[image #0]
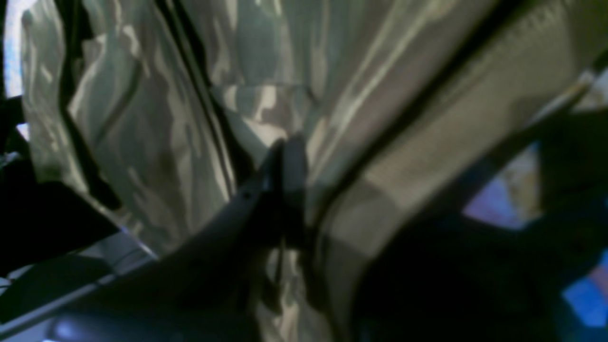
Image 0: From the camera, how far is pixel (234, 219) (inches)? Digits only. 2.9
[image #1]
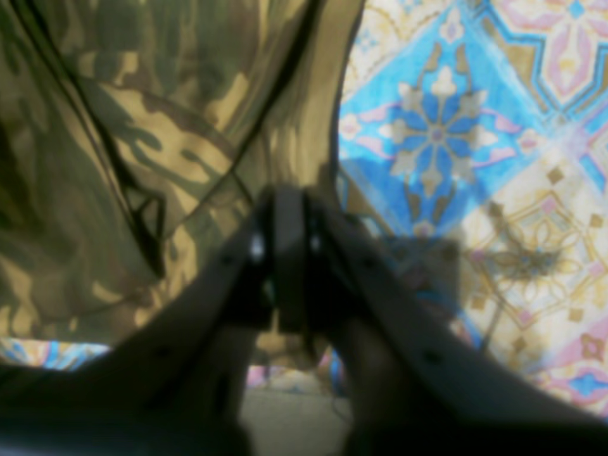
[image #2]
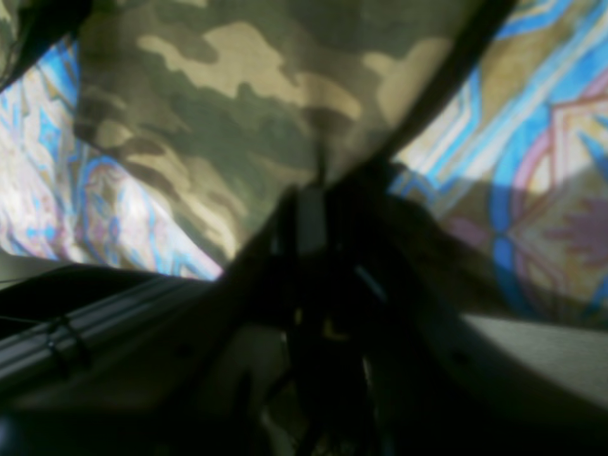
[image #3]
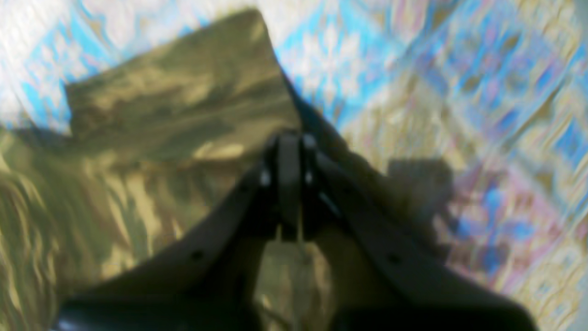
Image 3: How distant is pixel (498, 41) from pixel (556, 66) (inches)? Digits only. 1.8
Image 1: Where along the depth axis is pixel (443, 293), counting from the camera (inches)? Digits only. 7.7
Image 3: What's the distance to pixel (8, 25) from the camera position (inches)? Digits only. 8.7
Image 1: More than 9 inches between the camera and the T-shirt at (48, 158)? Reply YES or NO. NO
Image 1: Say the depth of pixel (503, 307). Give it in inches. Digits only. 7.7
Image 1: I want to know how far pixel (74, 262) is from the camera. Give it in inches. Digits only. 6.6
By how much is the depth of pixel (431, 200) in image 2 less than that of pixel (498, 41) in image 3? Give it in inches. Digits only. 3.5
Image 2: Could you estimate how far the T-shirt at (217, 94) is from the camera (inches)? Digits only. 4.9
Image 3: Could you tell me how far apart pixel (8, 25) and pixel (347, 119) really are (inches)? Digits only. 12.4
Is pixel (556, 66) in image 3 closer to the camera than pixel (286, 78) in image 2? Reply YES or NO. NO
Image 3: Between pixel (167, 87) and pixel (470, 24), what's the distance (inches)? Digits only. 9.1
